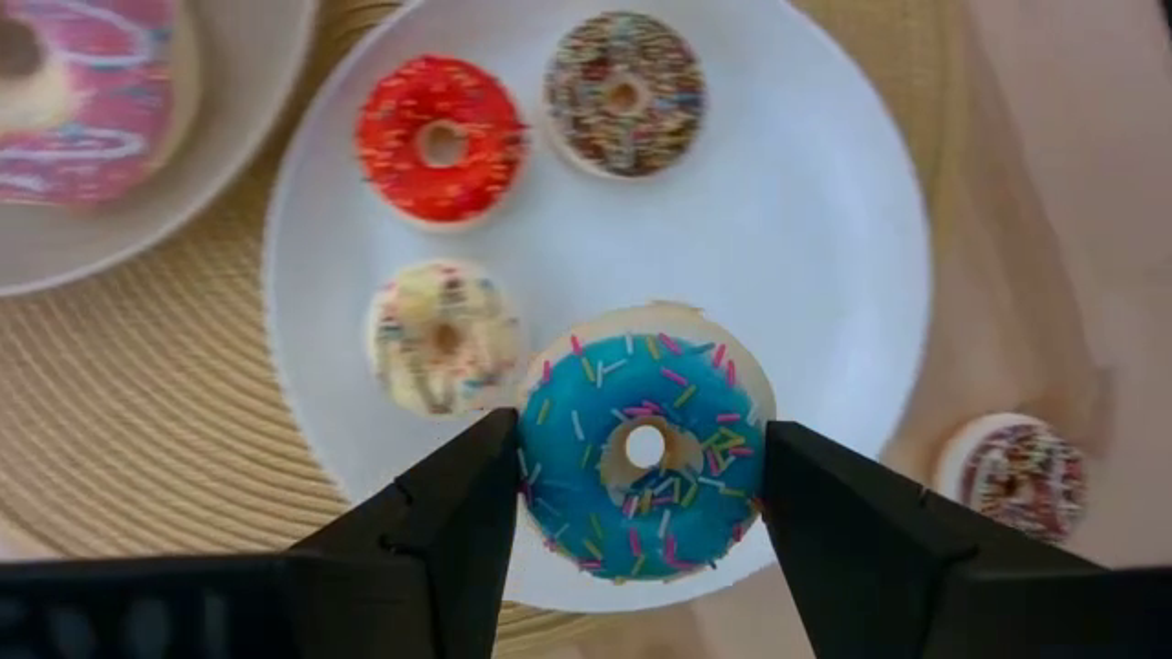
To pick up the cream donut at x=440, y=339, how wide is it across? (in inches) roughly 1.7 in
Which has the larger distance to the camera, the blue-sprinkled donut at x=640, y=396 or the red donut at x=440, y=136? It would be the red donut.
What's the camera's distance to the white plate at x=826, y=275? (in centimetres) The depth is 17.9 cm.
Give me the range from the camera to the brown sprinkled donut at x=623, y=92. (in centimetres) I'd estimate 17.5 cm.
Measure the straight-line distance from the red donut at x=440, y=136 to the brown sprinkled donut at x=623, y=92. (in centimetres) Close to 5.5 cm.
